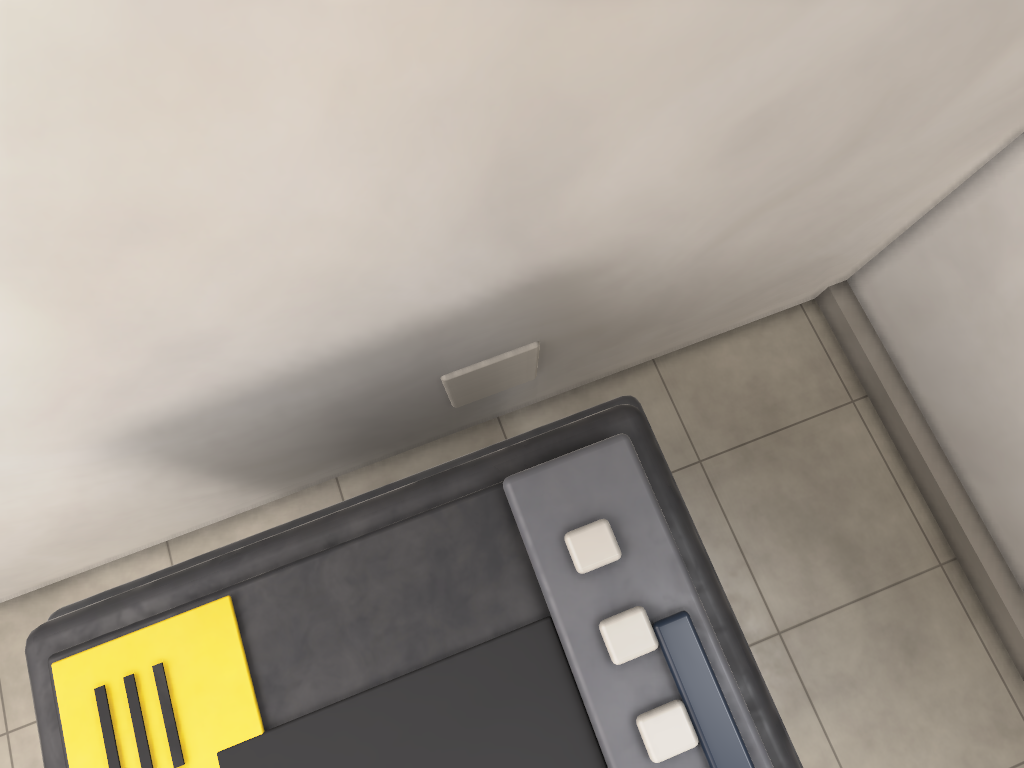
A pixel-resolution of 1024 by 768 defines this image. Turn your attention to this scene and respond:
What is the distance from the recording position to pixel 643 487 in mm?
676

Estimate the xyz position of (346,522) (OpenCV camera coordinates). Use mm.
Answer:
(-186, 155, 711)

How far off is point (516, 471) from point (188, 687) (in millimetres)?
403

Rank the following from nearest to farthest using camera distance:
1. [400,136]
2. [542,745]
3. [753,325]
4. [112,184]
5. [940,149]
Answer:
[112,184], [400,136], [542,745], [940,149], [753,325]

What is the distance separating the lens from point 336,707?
25.22 inches

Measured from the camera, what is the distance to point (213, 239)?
0.57 m

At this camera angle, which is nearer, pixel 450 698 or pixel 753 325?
pixel 450 698

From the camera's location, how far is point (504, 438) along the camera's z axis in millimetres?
1675

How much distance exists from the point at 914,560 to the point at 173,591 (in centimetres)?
165.6

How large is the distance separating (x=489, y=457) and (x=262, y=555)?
0.27 metres

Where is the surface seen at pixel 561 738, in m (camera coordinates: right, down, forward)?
(0.049, 0.353, 0.632)

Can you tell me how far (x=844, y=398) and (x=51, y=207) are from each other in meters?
1.75

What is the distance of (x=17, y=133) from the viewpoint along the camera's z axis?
399 mm

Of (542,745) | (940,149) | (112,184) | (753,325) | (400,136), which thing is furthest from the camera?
(753,325)

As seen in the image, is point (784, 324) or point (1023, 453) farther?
point (784, 324)

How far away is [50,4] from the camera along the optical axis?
1.102 feet

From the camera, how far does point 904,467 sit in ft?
5.41

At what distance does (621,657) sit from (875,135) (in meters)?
0.78

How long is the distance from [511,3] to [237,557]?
1.998ft

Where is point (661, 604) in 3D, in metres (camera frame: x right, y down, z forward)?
(0.152, 0.224, 0.645)

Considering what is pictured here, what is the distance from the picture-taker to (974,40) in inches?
29.11

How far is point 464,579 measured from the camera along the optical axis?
0.68 metres

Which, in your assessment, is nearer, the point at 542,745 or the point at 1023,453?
the point at 542,745
